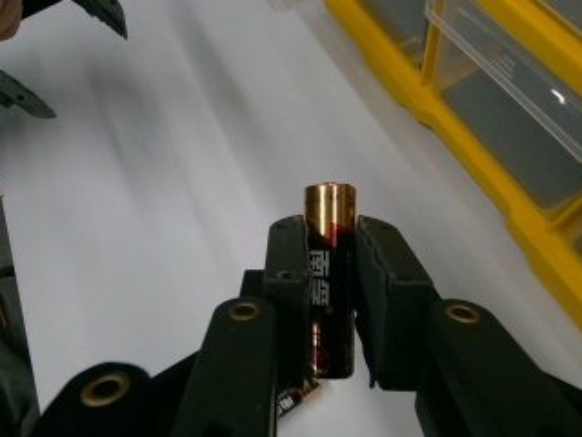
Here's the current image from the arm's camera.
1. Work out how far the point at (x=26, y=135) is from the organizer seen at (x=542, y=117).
15.2 inches
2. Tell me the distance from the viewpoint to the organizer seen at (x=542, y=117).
6.4 inches
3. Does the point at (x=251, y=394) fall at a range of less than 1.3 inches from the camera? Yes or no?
No
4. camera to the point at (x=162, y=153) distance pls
12.2 inches
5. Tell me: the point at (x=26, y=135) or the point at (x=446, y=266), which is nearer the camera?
The point at (x=446, y=266)
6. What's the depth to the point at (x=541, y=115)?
6.4 inches
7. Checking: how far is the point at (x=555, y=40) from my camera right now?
5.9 inches
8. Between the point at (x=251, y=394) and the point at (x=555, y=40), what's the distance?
6.7 inches
